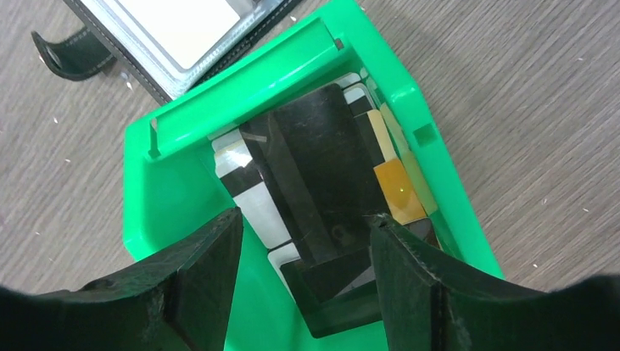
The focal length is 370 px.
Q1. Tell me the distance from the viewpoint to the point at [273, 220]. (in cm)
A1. 19.5 centimeters

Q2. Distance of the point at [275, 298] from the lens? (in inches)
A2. 7.9 inches

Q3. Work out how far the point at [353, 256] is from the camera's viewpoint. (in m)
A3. 0.199 meters

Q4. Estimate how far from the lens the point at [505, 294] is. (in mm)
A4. 67 millimeters

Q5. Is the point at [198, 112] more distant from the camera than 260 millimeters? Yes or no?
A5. no

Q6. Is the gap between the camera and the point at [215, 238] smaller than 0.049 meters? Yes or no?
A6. no

